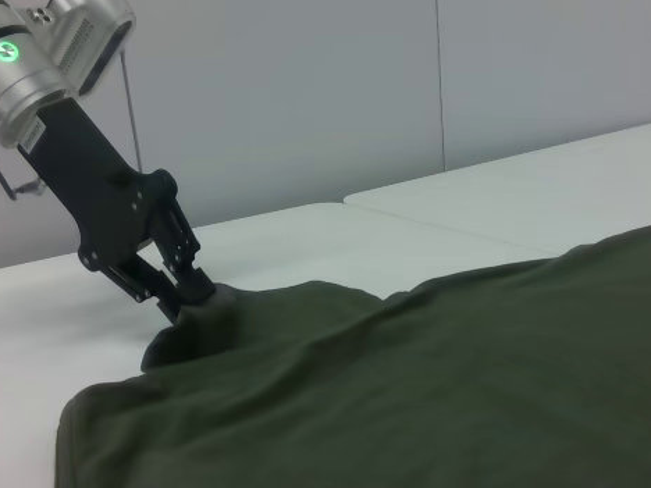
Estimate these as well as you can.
**whats closer to the camera the surface at (461, 455) or the surface at (459, 134)**
surface at (461, 455)

**If you stretched a string from the surface at (505, 359) straight to the surface at (480, 124), how long would it be (m)? Leave out the unit.**
0.669

**I want to know how far the surface at (505, 359) is from the camera. [m] Leave out the unit.**
0.463

**Nearer to camera: the surface at (277, 203), or the surface at (81, 166)?**
surface at (81, 166)

**How far apart are the surface at (461, 455) and the surface at (419, 111) in real space, point to point (m)? Leave out the unit.**
0.719

